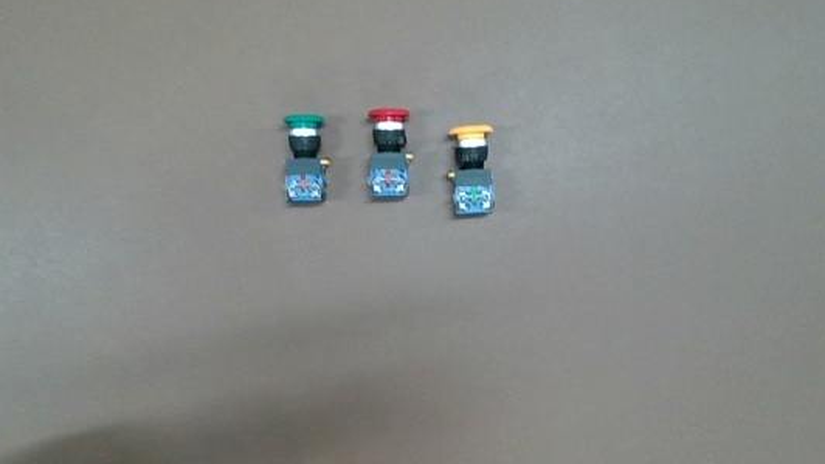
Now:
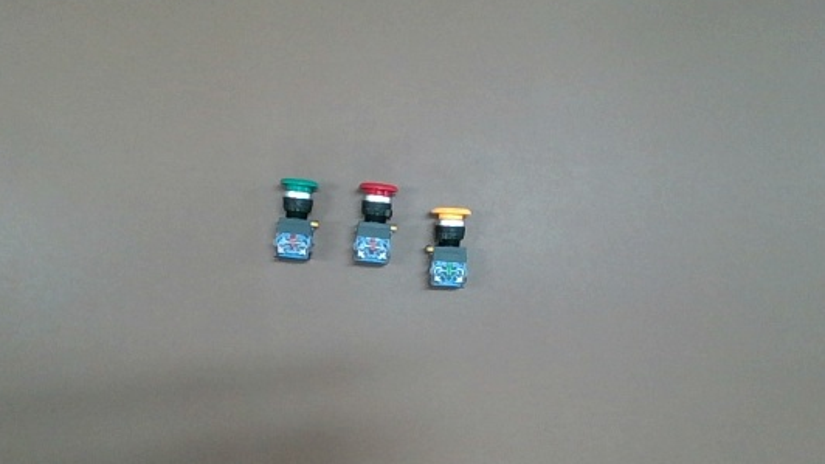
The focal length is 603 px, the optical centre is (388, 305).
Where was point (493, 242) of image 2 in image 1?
[521, 159]
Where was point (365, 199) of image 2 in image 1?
[375, 128]
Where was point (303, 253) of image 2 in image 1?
[316, 195]
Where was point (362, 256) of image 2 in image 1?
[378, 191]
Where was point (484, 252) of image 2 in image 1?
[512, 171]
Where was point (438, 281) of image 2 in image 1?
[463, 209]
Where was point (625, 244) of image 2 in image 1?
[671, 145]
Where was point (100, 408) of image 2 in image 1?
[133, 376]
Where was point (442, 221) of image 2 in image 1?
[462, 142]
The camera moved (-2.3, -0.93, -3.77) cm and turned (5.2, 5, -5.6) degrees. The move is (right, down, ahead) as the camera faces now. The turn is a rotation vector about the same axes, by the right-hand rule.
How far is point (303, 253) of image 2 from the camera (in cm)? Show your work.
Same point in image 1: (316, 195)
Lens distortion: small
With the camera's turn undone = (316, 195) rotated by (-5.2, -5, 5.6) degrees = (272, 241)
Parallax in x = 272 − 303 = -31 px
Pixels from centre = 272 − 388 = -116 px
Depth = (focal length × move right − pixels from centre × move ahead) / parallax = (603 × (-2.3) − (-116) × (-3.77)) / (-31) = (-1386.9 − 437.32) / (-31) = -1824.22 / (-31) = 58.8 cm
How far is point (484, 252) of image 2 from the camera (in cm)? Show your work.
Same point in image 1: (512, 171)
Lens distortion: small
With the camera's turn undone = (512, 171) rotated by (-5.2, -5, 5.6) degrees = (466, 239)
Parallax in x = 466 − 484 = -18 px
Pixels from centre = 466 − 388 = 78 px
Depth = (focal length × move right − pixels from centre × move ahead) / parallax = (603 × (-2.3) − 78 × (-3.77)) / (-18) = (-1386.9 − (-294.06)) / (-18) = -1092.84 / (-18) = 60.7 cm
